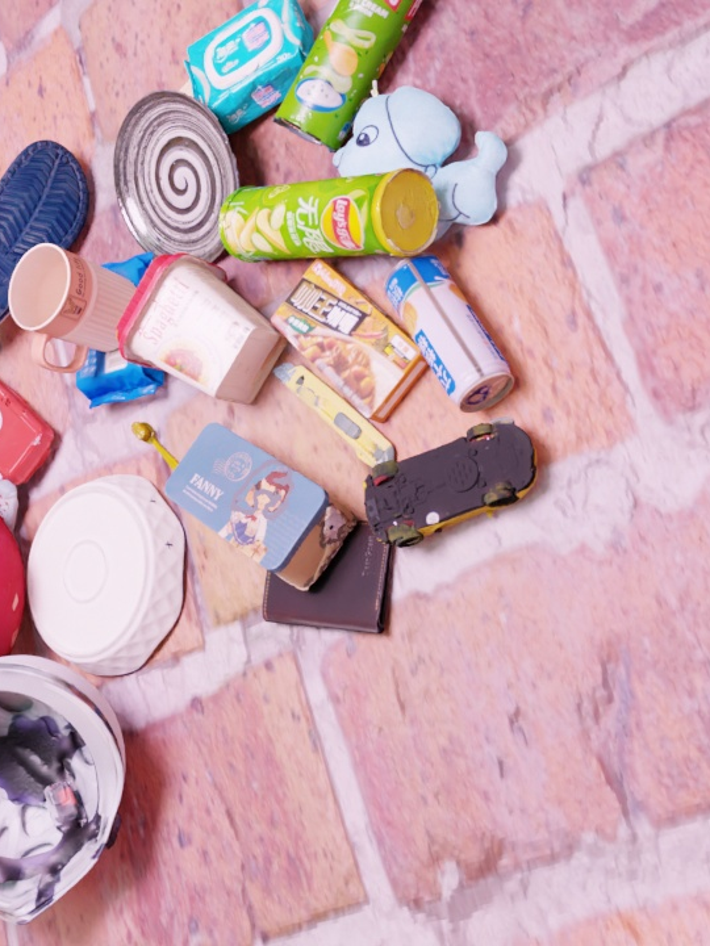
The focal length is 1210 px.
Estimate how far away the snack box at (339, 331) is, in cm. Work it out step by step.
Edges: (290, 292), (405, 394)
Real size ≈ 13.7 cm
Size in the image = √((405 − 290)² + (394 − 292)²) = 154 px
Depth = focal length × real size ÷ size in the image = 1210 × 13.7 ÷ 154 = 107.6 cm
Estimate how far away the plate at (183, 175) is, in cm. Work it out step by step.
Edges: (171, 91), (171, 253)
Real size ≈ 16.3 cm
Size in the image = 253 − 91 = 162 px
Depth = focal length × real size ÷ size in the image = 1210 × 16.3 ÷ 162 = 121.7 cm
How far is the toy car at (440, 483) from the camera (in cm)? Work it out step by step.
Edges: (367, 516), (535, 448)
Real size ≈ 14.7 cm
Size in the image = √((535 − 367)² + (516 − 448)²) = 181 px
Depth = focal length × real size ÷ size in the image = 1210 × 14.7 ÷ 181 = 98.3 cm
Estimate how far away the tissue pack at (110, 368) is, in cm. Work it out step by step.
Edges: (109, 262), (122, 402)
Real size ≈ 14.5 cm
Size in the image = √((122 − 109)² + (402 − 262)²) = 141 px
Depth = focal length × real size ÷ size in the image = 1210 × 14.5 ÷ 141 = 124.4 cm
